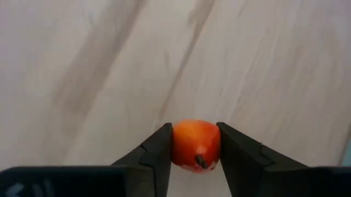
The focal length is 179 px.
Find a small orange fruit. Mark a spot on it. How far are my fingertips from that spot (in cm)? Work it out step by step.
Where the fingertips would meet: at (193, 130), depth ~ 10.9 cm
Small orange fruit: at (196, 145), depth ~ 8.4 cm
Forward = object depth - fingertip depth = 8.4 - 10.9 = -2.5 cm
Right of the fingertips ~ -0.1 cm
Down from the fingertips ~ 0.3 cm
Total distance = sqrt(forward**2 + right**2 + down**2) = sqrt((-2.5)**2 + (-0.1)**2 + 0.3**2) = 2.5 cm
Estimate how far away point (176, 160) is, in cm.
9.0
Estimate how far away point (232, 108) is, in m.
0.133
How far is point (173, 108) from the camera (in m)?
0.128
